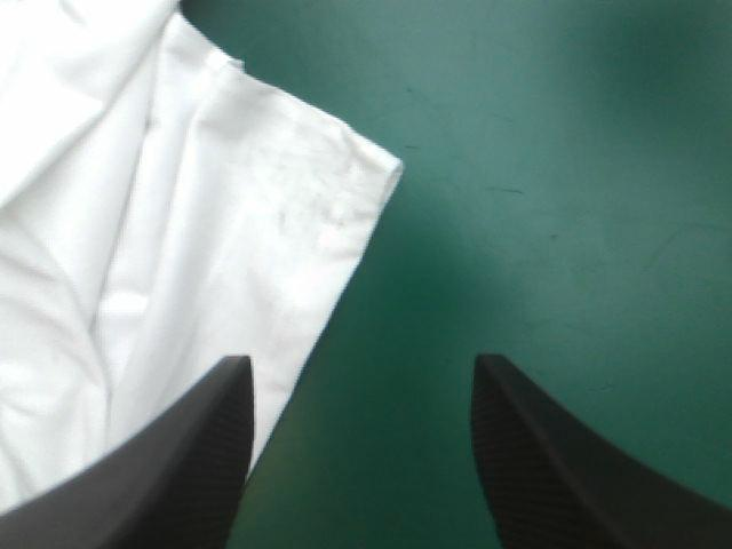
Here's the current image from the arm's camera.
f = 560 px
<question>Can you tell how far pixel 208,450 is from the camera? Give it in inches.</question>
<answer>Depth: 3.5 in.</answer>
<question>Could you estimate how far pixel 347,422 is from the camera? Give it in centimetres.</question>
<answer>About 24.6 cm.</answer>
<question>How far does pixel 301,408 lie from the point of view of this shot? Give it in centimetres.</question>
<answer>About 24.7 cm.</answer>
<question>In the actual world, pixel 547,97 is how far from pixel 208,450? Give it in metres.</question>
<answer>Just about 0.191 m.</answer>
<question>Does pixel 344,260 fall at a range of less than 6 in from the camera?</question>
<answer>nope</answer>
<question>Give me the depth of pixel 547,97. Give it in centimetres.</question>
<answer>Close to 22.6 cm.</answer>
